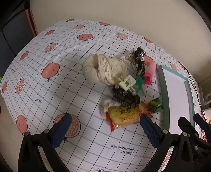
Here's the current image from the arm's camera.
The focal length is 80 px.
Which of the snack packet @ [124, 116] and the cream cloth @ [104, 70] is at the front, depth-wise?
the snack packet
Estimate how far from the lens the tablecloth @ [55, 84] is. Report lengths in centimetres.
about 20.0 centimetres
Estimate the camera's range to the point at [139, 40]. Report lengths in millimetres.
about 340 millimetres
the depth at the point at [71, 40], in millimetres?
about 283 millimetres
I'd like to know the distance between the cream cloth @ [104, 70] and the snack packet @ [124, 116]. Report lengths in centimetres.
about 11.3 centimetres
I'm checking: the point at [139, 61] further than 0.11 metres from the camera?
yes
